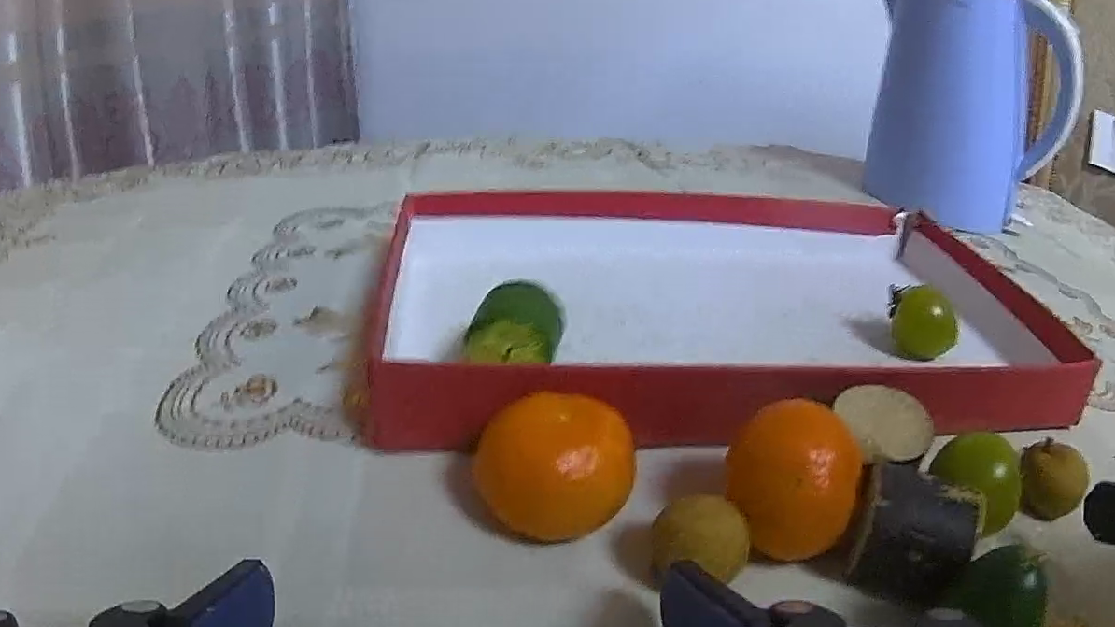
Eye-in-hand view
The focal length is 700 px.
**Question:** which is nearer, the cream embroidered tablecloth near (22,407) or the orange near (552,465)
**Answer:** The orange

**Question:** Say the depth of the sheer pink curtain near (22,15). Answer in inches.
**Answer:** 25.8 inches

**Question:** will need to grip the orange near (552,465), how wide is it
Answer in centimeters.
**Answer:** 4.6 centimeters

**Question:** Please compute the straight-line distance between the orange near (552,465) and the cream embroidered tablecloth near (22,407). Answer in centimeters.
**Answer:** 22.7 centimeters

